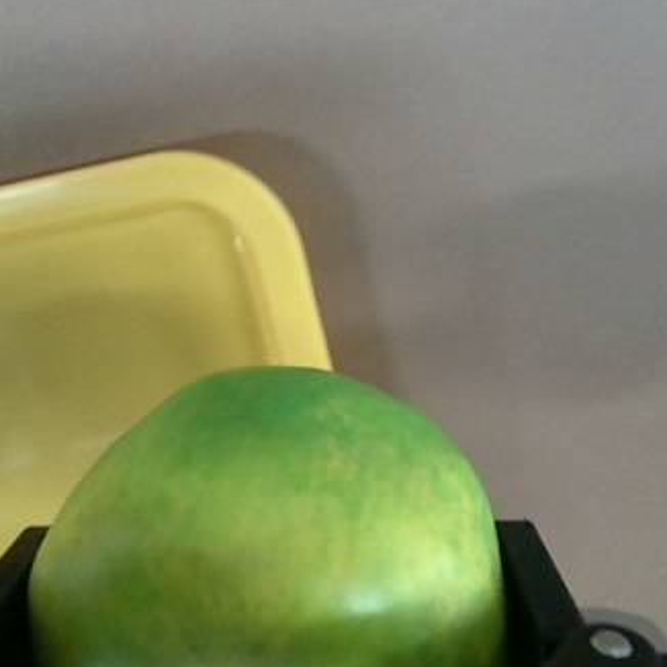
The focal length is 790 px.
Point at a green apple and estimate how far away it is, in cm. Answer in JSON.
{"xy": [271, 567], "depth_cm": 11.1}
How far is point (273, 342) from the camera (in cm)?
24.6
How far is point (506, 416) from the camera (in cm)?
28.5
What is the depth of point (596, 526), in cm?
29.9
